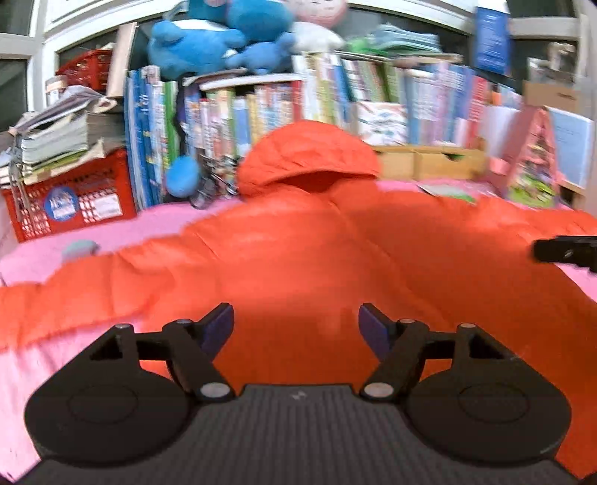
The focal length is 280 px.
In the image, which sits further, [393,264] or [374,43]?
[374,43]

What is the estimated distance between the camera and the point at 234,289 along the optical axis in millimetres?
234

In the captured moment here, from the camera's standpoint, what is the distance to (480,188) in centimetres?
54.5

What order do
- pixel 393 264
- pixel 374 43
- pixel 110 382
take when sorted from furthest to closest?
pixel 374 43, pixel 393 264, pixel 110 382

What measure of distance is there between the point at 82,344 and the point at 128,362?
0.670 feet

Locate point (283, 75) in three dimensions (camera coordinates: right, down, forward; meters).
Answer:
(-0.029, -0.320, 0.469)

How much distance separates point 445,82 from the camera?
532mm

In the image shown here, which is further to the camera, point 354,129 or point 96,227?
point 354,129

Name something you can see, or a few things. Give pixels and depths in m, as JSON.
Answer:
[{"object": "red crate", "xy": [75, 202], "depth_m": 0.431}, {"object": "pink toy house", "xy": [530, 164], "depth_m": 0.446}, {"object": "orange hooded jacket", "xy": [299, 254], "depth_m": 0.282}]

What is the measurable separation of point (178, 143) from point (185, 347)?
0.491m

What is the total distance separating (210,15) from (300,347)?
0.597m

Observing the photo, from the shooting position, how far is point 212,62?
1.438ft

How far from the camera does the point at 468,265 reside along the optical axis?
24.7 centimetres

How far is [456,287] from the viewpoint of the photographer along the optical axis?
0.217 m

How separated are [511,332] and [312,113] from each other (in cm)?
54.5

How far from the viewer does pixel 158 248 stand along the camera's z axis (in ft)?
0.929

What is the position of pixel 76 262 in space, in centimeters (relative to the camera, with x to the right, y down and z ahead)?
(-27.2, 2.6, 26.2)

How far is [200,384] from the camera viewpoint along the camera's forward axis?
6.1 cm
